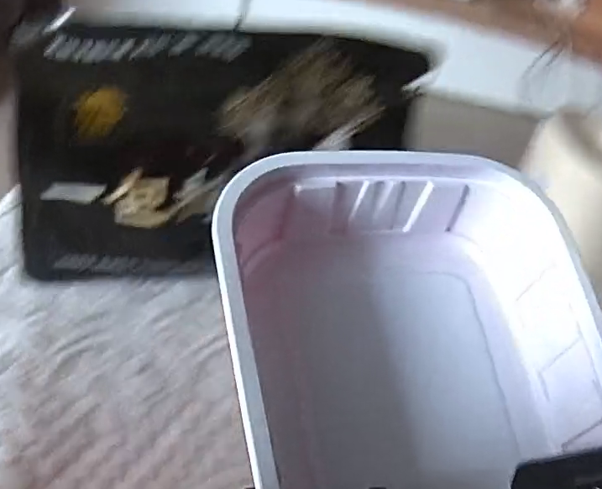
> What distance is there between the black box at pixel 221,150 and point 390,90 in cm? A rough figure will do. Reply in plain English.
The black box at pixel 221,150 and point 390,90 sit about 11 centimetres from each other.
> So is the black box at pixel 221,150 further from the camera than 80 centimetres, would you say?
Nope
> From where the camera stands, is point 36,121 or point 390,90 closer? Reply in plain English.
Depth-wise, of point 36,121 and point 390,90, the nearer is point 36,121.
> Which of these is closer to the viewer: point 488,47 or point 482,455? Reply in plain English.
Of point 488,47 and point 482,455, the lower depth value goes to point 482,455.
> Checking: how far is point 396,463 from my camera right now in cm? A rough figure will do. Reply in plain English.
The z-distance from the camera to point 396,463 is 18 centimetres.
> Find the distance between point 34,159 and the camera. Give it in cm. A rough figure will do. Reply in plain English.
The camera sees point 34,159 at a depth of 32 centimetres.
> is point 560,247 closer than 13 centimetres to the camera
Nope
